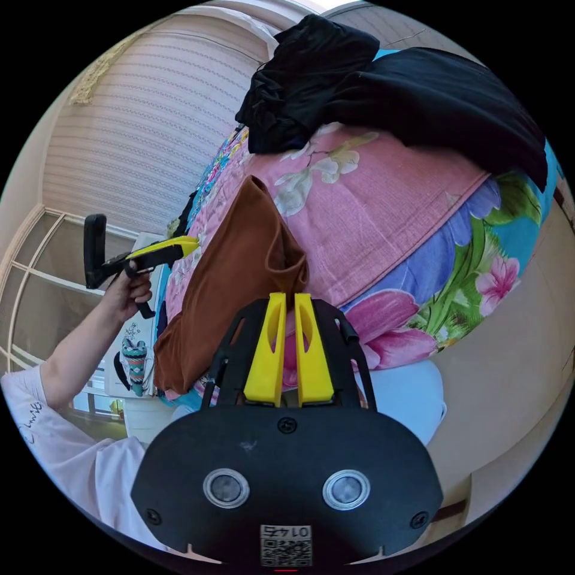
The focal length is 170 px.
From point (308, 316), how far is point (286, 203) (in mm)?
187

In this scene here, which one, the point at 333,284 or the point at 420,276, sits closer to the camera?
the point at 420,276

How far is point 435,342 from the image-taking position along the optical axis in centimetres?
12.5

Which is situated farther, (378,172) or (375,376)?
(375,376)

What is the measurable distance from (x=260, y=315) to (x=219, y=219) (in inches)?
18.60

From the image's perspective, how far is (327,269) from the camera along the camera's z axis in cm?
15.9

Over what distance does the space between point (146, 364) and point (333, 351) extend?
4.527 feet

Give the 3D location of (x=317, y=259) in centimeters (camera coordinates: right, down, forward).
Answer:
(2.9, -3.4, 16.7)

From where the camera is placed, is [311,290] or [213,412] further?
[311,290]

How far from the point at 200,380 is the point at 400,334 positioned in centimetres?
45.4

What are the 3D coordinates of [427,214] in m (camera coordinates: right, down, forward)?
(0.109, -0.062, 0.095)

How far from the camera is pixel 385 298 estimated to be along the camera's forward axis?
125 millimetres

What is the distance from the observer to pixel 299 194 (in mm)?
200

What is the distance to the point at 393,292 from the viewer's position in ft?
0.396

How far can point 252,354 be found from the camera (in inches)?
2.91

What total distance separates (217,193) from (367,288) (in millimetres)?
658

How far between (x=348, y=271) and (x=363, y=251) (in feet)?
0.073

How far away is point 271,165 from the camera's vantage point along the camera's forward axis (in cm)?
28.3

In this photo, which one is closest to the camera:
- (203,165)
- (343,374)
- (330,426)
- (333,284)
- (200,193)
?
(330,426)

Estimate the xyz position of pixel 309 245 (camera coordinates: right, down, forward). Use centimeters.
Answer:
(2.3, -5.2, 17.7)

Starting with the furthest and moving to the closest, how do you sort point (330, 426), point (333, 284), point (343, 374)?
point (333, 284), point (343, 374), point (330, 426)

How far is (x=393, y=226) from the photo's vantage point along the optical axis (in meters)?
0.115

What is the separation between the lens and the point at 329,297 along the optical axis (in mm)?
157
